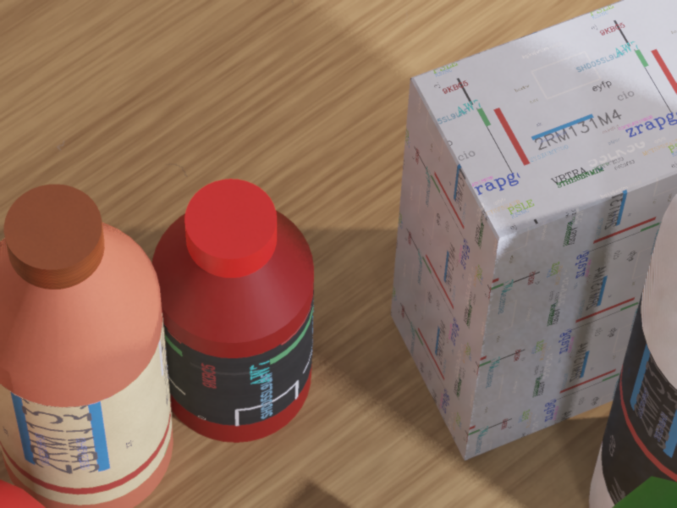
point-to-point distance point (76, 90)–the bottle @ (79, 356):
0.212 meters
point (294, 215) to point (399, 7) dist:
0.103 meters
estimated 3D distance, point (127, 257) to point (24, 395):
0.057 meters
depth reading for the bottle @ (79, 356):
0.805 meters
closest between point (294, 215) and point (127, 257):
point (127, 257)
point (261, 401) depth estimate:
0.897 meters
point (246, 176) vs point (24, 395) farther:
point (246, 176)
